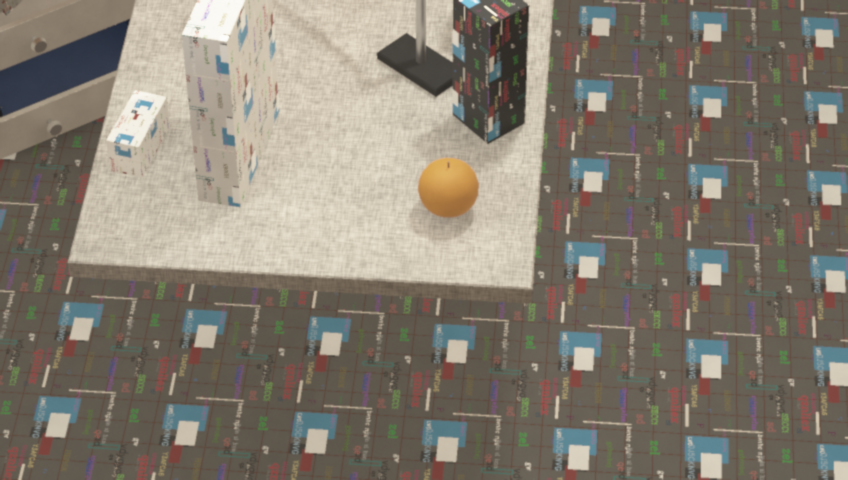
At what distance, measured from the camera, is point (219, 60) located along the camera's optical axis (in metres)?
2.990

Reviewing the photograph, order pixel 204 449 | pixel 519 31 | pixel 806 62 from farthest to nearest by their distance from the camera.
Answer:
pixel 806 62, pixel 204 449, pixel 519 31

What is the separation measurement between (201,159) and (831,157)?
1589mm

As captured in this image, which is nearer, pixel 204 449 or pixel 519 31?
pixel 519 31

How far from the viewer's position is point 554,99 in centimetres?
445.8

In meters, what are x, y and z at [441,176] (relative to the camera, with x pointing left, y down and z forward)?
(-0.022, -0.081, 3.108)

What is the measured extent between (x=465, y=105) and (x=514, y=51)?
122mm

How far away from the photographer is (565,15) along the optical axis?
181.95 inches

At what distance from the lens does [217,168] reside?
10.256 feet

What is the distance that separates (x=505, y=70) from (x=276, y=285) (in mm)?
411

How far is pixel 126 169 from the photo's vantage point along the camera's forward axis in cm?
320.6

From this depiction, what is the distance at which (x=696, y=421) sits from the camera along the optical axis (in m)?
3.922

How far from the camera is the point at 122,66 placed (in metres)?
3.362

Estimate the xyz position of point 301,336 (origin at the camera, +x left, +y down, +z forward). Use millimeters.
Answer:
(203, 160, 4054)

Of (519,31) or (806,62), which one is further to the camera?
(806,62)

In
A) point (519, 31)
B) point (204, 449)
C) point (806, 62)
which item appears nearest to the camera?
point (519, 31)

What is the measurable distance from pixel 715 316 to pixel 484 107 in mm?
1008

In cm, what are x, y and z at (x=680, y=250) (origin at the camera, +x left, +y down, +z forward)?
(-44.0, 1.8, 418.9)

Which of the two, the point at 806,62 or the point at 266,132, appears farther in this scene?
the point at 806,62

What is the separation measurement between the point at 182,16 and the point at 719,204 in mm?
1219

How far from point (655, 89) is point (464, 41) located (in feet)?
4.447

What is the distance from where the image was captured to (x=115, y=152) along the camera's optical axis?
3.189 meters

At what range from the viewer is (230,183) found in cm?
314.0
